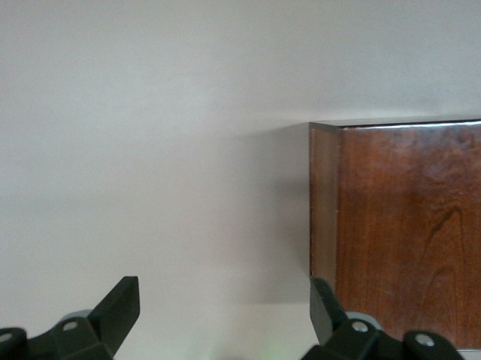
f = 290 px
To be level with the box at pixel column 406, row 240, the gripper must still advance 0.235 m.
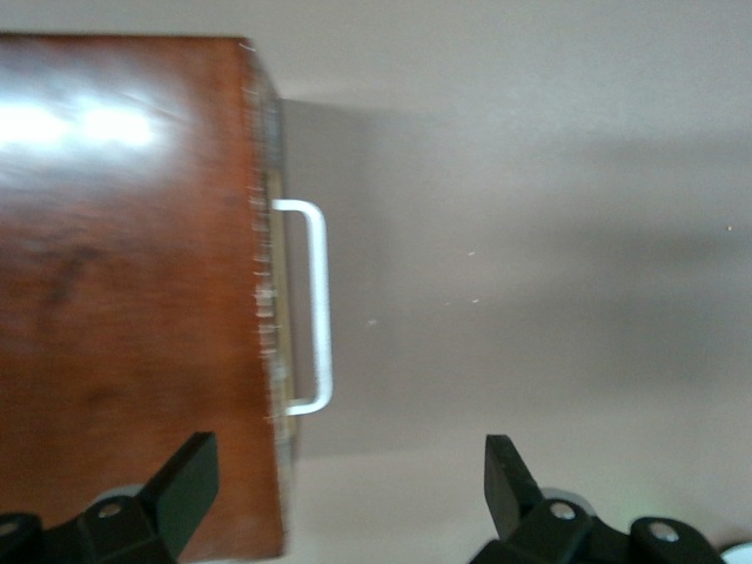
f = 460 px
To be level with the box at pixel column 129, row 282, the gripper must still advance 0.109 m.
